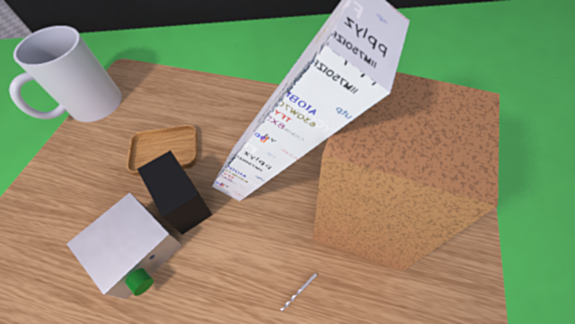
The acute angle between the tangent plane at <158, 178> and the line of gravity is 90°.
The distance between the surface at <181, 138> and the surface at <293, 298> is 25.3 cm.
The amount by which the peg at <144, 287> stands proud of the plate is 1.5 cm.
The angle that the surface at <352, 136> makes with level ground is 0°.
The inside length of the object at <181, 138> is 8.4 cm.
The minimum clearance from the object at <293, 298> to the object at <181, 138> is 20.1 cm.
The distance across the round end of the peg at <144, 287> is 2.0 cm.
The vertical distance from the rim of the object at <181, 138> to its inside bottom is 0.8 cm.
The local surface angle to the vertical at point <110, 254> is 90°.
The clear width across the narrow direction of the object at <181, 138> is 6.1 cm.
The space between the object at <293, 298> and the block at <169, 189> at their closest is 12.8 cm.
